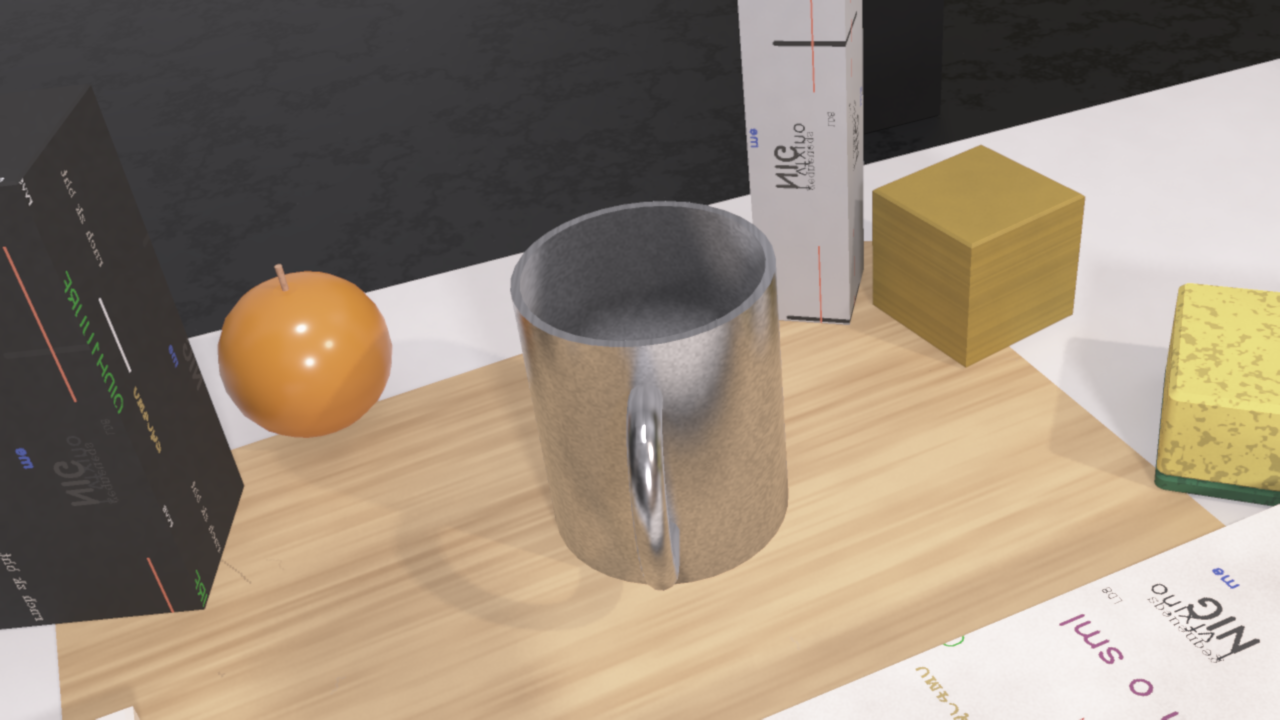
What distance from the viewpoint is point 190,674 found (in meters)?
0.416

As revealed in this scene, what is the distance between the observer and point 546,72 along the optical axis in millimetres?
2317

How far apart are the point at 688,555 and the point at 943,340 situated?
0.150 metres

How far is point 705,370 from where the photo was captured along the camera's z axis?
378mm

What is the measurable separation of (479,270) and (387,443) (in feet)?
0.403

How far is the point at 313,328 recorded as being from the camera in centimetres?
47.3

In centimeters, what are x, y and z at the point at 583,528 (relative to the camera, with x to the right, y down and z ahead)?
(-1.8, 5.5, 42.5)

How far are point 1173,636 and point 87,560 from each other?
332 millimetres

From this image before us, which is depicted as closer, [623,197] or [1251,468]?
[1251,468]

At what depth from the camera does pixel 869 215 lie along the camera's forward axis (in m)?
0.599

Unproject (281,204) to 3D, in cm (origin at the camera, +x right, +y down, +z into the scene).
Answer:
(-55.4, -24.0, 202.2)

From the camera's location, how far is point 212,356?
1.849 ft

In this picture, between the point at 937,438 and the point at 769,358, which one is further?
the point at 937,438

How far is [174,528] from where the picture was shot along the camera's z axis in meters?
0.420

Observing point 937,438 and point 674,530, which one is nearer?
point 674,530

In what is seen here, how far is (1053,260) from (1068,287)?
1.9 cm

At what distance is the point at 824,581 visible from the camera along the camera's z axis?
419 millimetres

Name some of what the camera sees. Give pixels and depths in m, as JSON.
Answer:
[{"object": "block", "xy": [975, 252], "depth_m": 0.468}]
